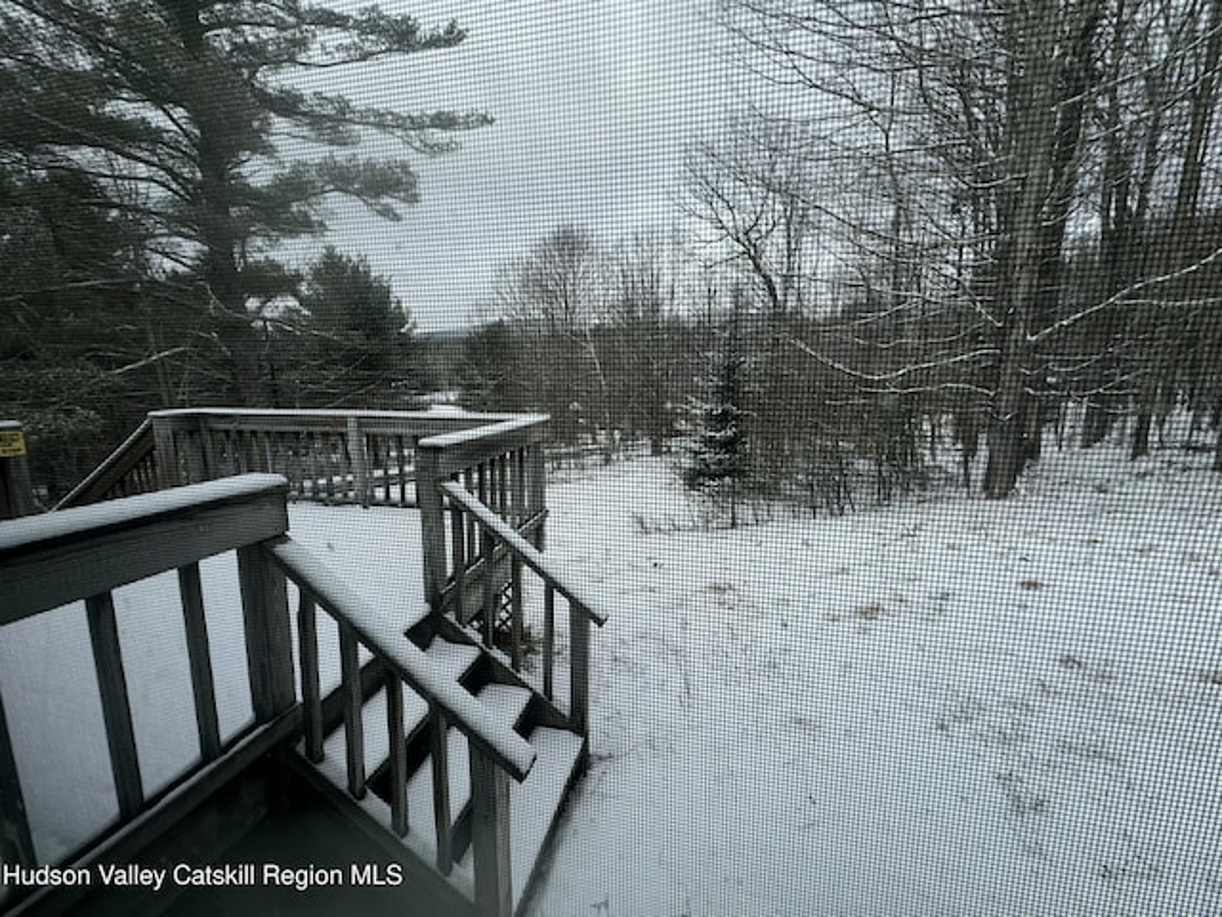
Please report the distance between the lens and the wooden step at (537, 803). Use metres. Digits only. 2.58
